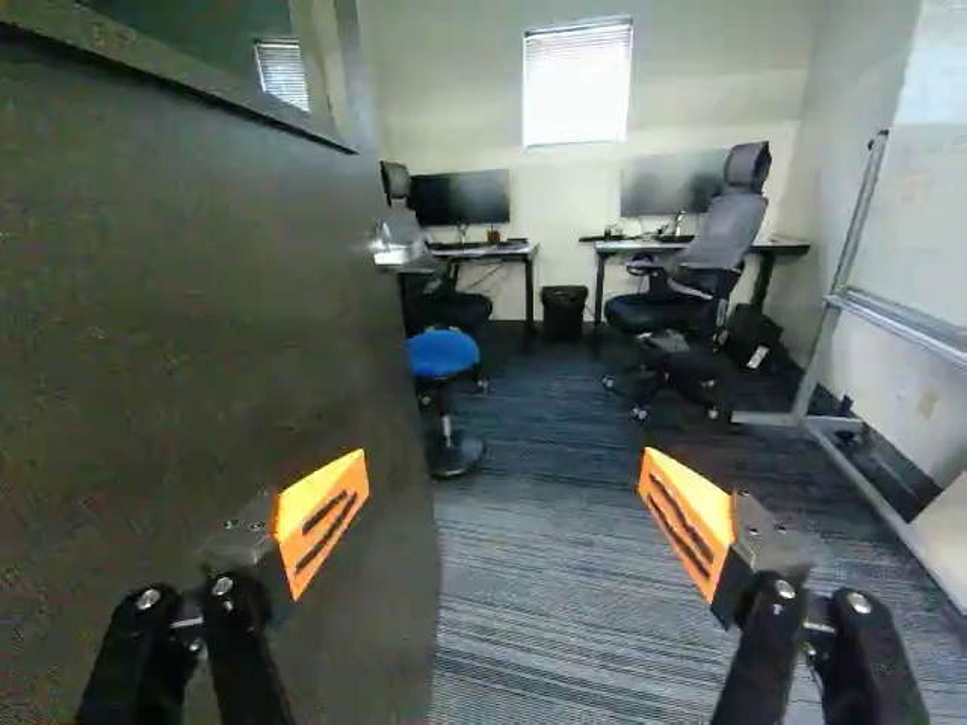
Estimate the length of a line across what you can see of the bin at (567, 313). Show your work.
Real size ~ 30.0 cm
Opposite edges: (544, 313), (582, 313)
Size in the image = 582 - 544 = 38 px
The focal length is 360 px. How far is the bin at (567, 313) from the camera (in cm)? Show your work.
Depth = focal length * real size / size in the image = 360 * 30.0 / 38 = 284.2 cm
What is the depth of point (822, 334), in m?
1.484
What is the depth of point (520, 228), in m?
2.915
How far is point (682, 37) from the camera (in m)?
2.215
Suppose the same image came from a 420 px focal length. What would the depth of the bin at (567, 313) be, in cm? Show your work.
Depth = focal length * real size / size in the image = 420 * 30.0 / 38 = 331.6 cm
